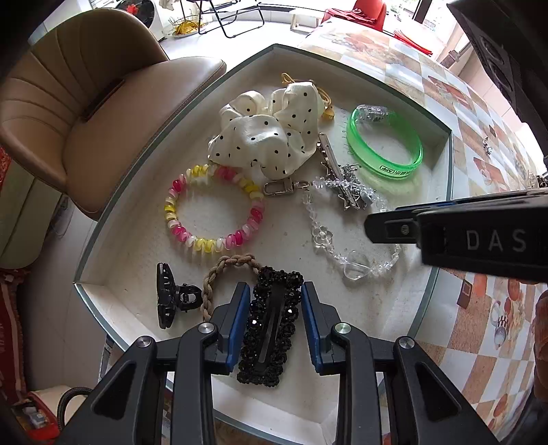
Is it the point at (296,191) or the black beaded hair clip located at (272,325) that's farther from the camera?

point at (296,191)

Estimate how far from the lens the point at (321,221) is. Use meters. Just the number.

0.142

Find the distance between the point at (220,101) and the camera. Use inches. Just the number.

6.0

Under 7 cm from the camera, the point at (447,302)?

Nope.

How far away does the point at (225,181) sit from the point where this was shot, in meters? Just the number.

0.147

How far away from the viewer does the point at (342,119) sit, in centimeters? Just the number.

16.8

